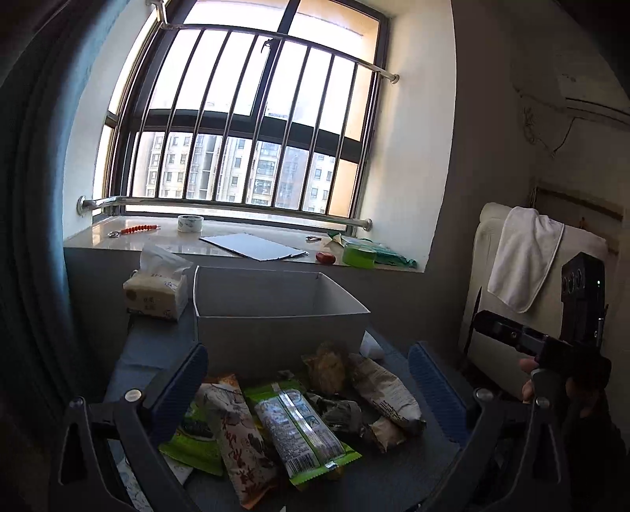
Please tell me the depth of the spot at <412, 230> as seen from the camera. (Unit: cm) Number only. 90.4
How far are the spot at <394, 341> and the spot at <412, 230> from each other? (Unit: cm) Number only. 44.8
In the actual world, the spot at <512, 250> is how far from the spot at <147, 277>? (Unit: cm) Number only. 94.2
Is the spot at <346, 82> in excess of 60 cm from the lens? Yes.
